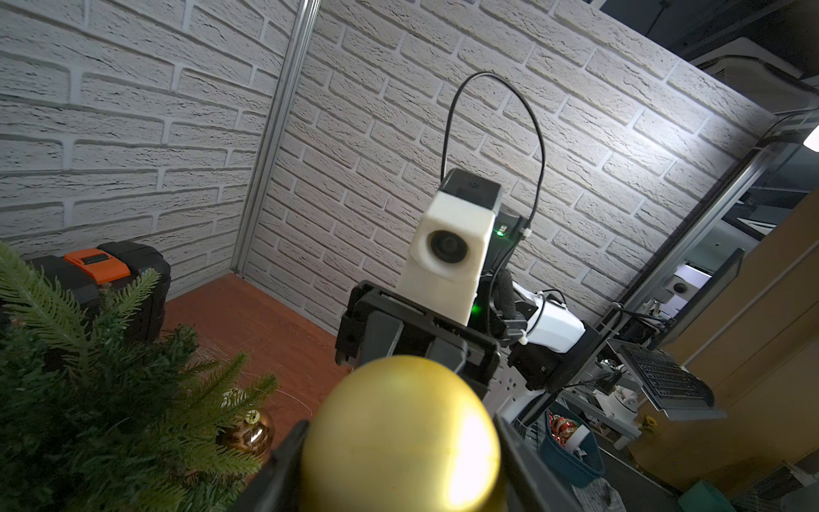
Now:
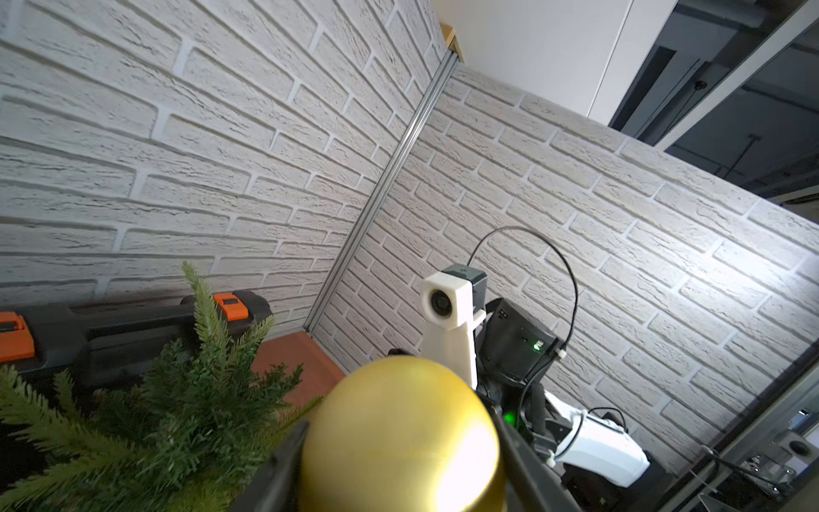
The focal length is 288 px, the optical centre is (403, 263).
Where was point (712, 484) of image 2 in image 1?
[616, 329]
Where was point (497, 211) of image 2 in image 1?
[427, 101]
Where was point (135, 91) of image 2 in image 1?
out of view
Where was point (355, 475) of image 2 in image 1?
moved
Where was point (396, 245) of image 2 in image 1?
[319, 157]
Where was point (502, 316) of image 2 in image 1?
moved
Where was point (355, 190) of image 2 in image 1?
[251, 89]
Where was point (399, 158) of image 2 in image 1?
[301, 40]
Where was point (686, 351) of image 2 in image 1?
[604, 224]
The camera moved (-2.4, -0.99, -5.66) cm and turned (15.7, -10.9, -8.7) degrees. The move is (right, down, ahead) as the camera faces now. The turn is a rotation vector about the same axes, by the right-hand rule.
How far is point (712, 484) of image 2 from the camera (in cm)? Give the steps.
Same point in image 1: (616, 329)
Lens distortion: small, but non-square pixels can throw off triangulation
Estimated depth ≈ 57.4 cm
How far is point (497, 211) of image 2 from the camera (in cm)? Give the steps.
Same point in image 1: (427, 101)
Lens distortion: small, but non-square pixels can throw off triangulation
Estimated depth ≈ 79.7 cm
